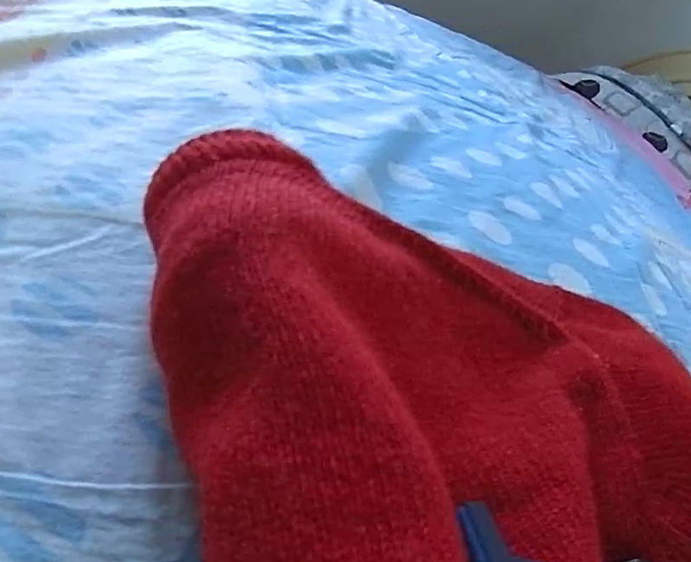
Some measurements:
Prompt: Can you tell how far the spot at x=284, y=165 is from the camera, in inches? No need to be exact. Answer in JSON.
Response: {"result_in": 6}

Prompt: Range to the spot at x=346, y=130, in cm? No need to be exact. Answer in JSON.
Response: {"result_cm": 33}

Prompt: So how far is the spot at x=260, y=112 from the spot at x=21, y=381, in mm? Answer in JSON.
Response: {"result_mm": 234}

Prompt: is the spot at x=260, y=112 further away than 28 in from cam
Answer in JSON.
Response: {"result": false}

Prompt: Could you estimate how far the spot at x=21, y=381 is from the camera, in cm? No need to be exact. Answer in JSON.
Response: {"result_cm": 12}

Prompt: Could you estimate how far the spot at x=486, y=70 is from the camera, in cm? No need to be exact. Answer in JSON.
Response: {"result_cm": 79}

